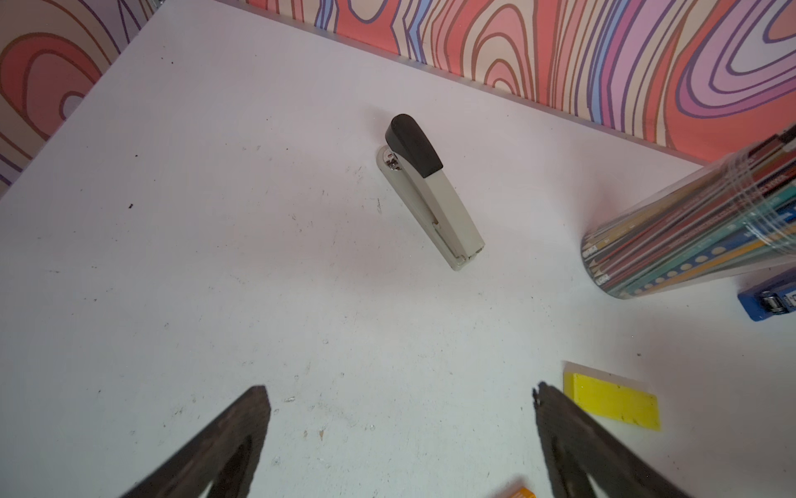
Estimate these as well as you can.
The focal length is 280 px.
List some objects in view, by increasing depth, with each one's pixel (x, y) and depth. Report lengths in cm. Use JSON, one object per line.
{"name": "yellow sticky note pad", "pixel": [596, 396], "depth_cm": 25.0}
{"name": "gray stapler", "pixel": [409, 162], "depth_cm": 26.0}

